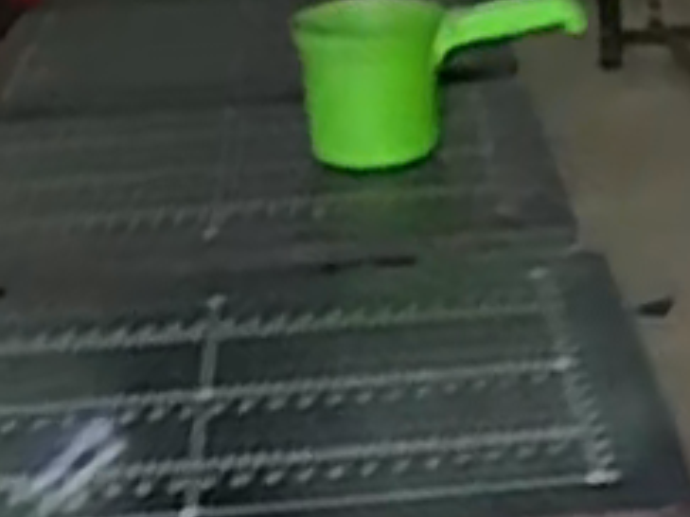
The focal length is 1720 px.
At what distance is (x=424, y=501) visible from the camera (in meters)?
1.078

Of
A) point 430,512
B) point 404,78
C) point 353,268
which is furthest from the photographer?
point 404,78

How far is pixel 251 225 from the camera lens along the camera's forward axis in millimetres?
1561

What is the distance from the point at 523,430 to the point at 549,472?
0.051 metres

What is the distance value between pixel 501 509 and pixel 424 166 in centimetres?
68.6

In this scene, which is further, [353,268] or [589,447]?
[353,268]

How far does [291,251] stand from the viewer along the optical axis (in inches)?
60.39

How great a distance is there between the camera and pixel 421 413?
3.900 feet

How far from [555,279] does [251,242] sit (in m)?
0.309

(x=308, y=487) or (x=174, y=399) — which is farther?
(x=174, y=399)

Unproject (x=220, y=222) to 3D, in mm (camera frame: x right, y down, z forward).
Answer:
(-114, -32, 1589)

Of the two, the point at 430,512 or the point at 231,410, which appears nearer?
the point at 430,512

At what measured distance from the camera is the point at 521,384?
1.200 m

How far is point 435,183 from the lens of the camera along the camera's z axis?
5.428ft

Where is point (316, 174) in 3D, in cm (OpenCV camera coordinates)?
(-2.8, -8.3, 172.4)

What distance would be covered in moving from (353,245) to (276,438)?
1.335ft

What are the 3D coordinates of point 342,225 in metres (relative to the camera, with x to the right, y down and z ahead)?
(-0.002, -0.030, 1.586)

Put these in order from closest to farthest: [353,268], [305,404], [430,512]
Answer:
[430,512] → [305,404] → [353,268]

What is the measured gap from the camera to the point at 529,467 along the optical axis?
1109mm

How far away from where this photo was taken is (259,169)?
5.545 feet

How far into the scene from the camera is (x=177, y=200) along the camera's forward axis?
5.435 feet

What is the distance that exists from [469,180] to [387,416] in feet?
1.651

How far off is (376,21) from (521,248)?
290 millimetres
